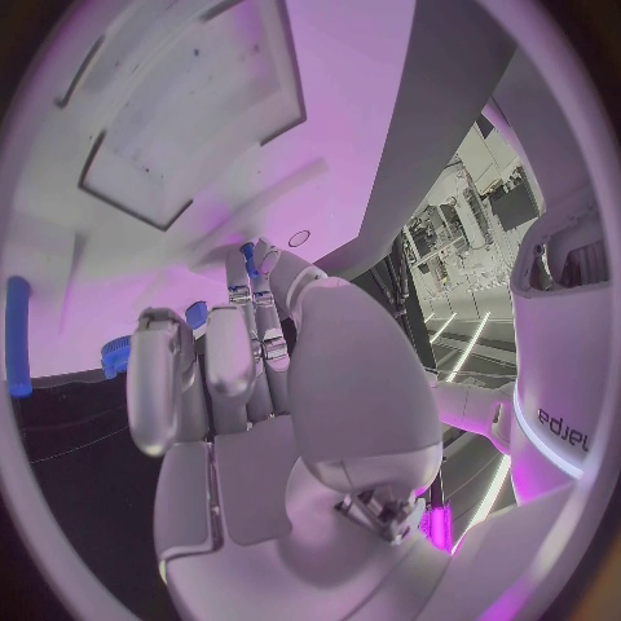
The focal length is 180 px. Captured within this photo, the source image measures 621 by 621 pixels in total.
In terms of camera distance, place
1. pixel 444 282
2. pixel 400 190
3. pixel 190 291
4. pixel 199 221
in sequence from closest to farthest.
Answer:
pixel 199 221, pixel 190 291, pixel 400 190, pixel 444 282

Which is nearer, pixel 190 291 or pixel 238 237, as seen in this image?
pixel 238 237

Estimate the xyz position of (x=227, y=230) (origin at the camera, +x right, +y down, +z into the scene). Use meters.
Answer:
(-0.049, -0.041, 0.101)

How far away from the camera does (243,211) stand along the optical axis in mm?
95

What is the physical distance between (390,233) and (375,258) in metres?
0.18

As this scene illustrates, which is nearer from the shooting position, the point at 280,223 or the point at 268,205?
the point at 268,205

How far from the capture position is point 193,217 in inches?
3.08

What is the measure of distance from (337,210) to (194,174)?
0.430 feet

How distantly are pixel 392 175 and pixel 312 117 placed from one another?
0.373 ft

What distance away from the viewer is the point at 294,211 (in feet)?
0.40

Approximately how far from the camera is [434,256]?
2796mm

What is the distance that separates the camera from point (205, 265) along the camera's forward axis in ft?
0.39

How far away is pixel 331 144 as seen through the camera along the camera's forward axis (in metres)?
0.08

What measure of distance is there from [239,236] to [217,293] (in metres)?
0.07

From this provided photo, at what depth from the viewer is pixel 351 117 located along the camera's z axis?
0.226ft

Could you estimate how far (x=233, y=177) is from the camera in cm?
7.1

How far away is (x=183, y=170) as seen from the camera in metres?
0.04

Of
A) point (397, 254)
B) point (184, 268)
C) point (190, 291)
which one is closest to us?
point (184, 268)

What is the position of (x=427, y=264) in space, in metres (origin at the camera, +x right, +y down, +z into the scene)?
(2.506, -0.738, 2.969)

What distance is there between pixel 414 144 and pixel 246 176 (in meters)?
0.14

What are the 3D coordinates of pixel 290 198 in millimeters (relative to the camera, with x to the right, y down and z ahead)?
(-9, -59, 107)

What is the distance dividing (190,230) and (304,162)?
0.238 ft

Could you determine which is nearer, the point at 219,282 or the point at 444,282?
the point at 219,282
